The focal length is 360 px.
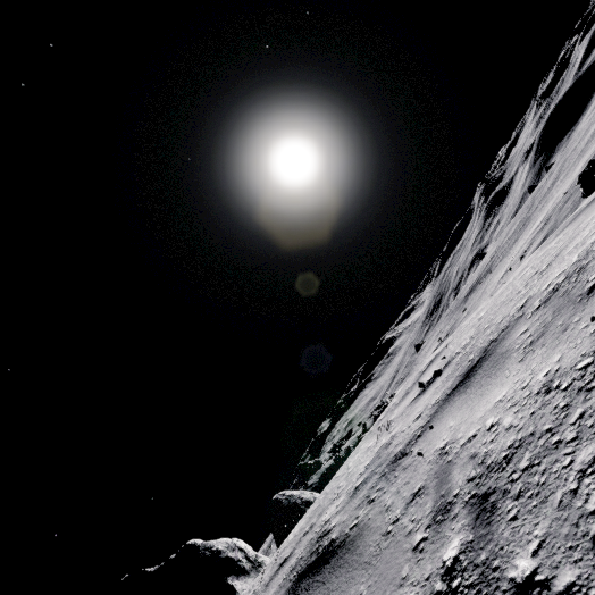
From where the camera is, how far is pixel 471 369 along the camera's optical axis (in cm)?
245

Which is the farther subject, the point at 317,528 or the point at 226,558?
the point at 226,558

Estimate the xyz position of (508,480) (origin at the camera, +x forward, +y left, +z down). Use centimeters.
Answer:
(111, -68, 59)

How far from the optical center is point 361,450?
4311 millimetres

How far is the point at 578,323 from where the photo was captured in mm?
1458

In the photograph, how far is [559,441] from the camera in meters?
1.02

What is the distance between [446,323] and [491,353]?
4961 centimetres

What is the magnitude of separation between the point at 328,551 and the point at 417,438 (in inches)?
37.6

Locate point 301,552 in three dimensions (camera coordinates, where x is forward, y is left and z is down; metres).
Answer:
(3.06, -0.04, 2.24)

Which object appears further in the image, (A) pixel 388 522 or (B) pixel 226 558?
(B) pixel 226 558

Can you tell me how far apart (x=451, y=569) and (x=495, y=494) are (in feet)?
0.88

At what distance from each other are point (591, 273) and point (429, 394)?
5.55 feet

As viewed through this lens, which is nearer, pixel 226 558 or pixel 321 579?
pixel 321 579

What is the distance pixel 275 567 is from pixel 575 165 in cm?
3529

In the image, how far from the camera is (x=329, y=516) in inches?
123

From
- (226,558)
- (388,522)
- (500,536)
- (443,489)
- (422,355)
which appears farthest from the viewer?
(422,355)

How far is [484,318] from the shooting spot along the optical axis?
11.4 feet

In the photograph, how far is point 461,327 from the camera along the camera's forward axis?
4.64m

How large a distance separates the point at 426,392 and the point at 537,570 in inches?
104

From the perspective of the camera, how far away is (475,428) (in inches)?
63.5

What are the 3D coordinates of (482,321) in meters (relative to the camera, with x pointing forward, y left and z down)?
(3.43, -1.80, 0.25)

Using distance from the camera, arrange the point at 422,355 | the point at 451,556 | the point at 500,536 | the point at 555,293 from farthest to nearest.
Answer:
the point at 422,355, the point at 555,293, the point at 451,556, the point at 500,536

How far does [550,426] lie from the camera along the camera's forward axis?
3.64 ft
